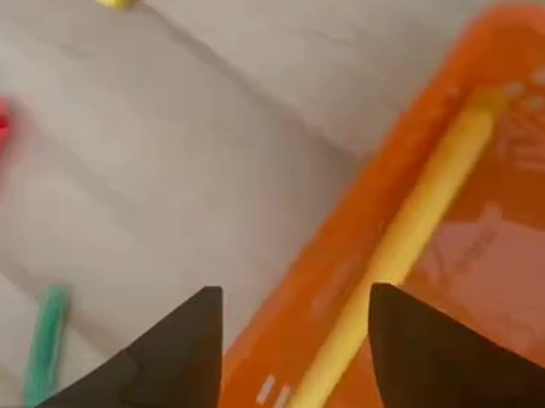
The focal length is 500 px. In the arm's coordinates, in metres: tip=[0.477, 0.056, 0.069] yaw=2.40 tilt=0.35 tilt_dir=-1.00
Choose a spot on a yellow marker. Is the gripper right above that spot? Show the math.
Yellow marker: at (397, 262)
Spot straight below the gripper: (316, 278)
Error right in the picture ≈ 0.018 m
Error up in the picture ≈ -0.004 m
Picture right, in the arm's axes = (cos(yaw), sin(yaw)) = (cos(2.40), sin(2.40)) = (-0.737, 0.675)
Picture up, in the arm's axes = (-sin(yaw), cos(yaw)) = (-0.675, -0.737)
Move = error right * picture right + error up * picture up = 0.018 * (-0.737, 0.675) + (-0.004) * (-0.675, -0.737) = (-0.011, 0.015) m
Target = tip + move = (0.477, 0.056) + (-0.011, 0.015) = (0.466, 0.071) m
Distance to move = sqrt((-0.011)^2 + 0.015^2) = 0.019 m
Lined up (within 0.02 m)? 0.019 < 0.02, so yes
